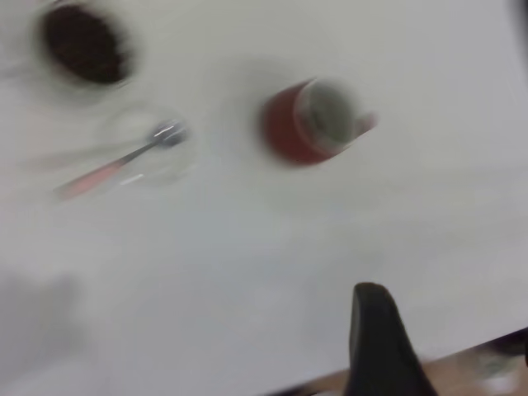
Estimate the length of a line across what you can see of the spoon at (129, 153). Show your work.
Physical span: about 14.0 cm
Edge pixels: (57, 192), (183, 126)
Apparent span = sqrt((183 - 57)^2 + (192 - 126)^2) = 142 px
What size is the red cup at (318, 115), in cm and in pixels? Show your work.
Physical span: about 10.3 cm
Edge pixels: (275, 150), (348, 92)
Apparent span = sqrt((348 - 275)^2 + (150 - 92)^2) = 93 px
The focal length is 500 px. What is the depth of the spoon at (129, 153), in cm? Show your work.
Depth = focal length * physical span / apparent span = 500 * 14.0 / 142 = 49.3 cm
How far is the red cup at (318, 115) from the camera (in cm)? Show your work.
Depth = focal length * physical span / apparent span = 500 * 10.3 / 93 = 55.4 cm
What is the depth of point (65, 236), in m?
0.467
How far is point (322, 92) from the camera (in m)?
0.515
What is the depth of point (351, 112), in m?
0.530
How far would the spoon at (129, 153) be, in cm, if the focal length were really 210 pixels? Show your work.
Depth = focal length * physical span / apparent span = 210 * 14.0 / 142 = 20.7 cm
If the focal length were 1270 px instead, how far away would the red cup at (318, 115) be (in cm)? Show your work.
Depth = focal length * physical span / apparent span = 1270 * 10.3 / 93 = 140.7 cm
